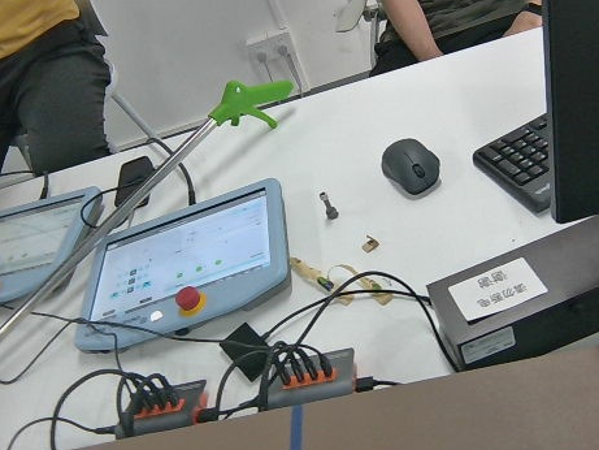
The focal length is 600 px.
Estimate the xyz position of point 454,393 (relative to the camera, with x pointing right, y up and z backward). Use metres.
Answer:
(0.120, -0.131, -0.463)

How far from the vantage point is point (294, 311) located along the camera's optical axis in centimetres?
72.8

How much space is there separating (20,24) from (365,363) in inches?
48.16

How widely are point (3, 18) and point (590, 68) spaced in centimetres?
138.1

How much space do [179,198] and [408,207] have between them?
39.7 centimetres

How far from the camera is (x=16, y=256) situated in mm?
994

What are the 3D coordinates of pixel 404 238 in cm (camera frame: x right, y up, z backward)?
(13.2, -1.7, -74.8)

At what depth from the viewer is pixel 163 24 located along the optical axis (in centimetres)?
228.9

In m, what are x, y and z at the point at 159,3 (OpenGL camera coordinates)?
(-0.516, 0.818, -2.234)

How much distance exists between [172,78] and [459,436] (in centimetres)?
222.8

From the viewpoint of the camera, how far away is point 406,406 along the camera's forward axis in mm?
472

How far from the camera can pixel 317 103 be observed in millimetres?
1056

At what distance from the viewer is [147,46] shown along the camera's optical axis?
92.45 inches

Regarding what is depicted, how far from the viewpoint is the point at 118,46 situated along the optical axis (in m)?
2.350

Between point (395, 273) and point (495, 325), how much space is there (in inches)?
7.55

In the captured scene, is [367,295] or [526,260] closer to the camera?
[526,260]

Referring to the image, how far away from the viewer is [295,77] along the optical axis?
7.868 feet

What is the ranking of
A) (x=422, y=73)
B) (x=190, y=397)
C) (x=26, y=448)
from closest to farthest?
(x=190, y=397) < (x=26, y=448) < (x=422, y=73)

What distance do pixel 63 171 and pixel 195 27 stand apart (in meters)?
1.268

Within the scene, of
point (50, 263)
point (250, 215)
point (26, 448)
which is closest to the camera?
point (26, 448)

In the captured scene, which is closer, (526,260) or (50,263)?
(526,260)

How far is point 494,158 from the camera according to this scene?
0.770m
